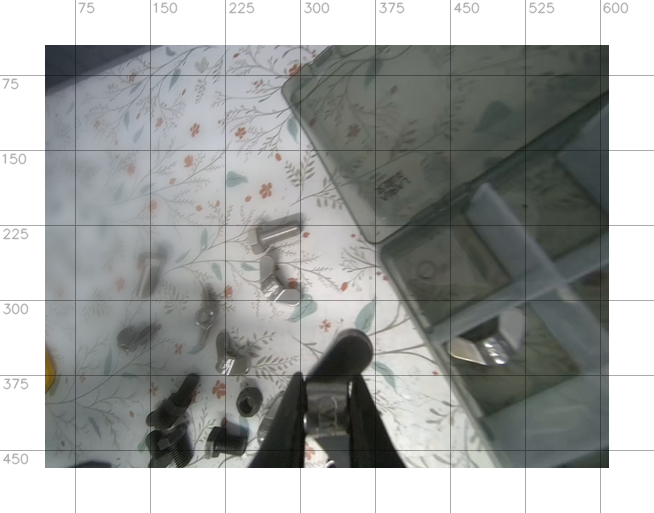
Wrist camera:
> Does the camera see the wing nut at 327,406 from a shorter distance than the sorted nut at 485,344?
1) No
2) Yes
2
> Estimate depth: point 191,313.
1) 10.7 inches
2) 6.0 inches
1
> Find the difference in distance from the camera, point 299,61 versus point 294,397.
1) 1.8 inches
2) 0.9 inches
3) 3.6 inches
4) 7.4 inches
4
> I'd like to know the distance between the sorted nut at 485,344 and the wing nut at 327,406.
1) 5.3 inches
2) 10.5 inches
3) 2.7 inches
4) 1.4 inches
1
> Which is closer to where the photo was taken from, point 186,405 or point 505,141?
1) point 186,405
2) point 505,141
2
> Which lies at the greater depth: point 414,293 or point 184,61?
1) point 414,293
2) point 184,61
2
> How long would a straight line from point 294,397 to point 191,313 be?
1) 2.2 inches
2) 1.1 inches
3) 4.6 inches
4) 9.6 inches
4
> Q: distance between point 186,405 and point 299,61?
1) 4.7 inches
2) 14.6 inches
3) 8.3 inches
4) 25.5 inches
2
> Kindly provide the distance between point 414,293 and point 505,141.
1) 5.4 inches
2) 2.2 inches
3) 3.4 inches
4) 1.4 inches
1
